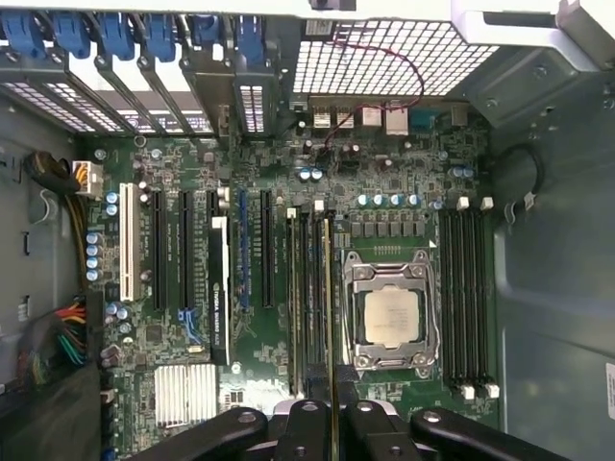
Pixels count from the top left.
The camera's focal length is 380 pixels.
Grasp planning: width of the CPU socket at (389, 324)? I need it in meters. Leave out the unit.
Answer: 0.075
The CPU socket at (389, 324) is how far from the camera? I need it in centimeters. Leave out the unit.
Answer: 29.6
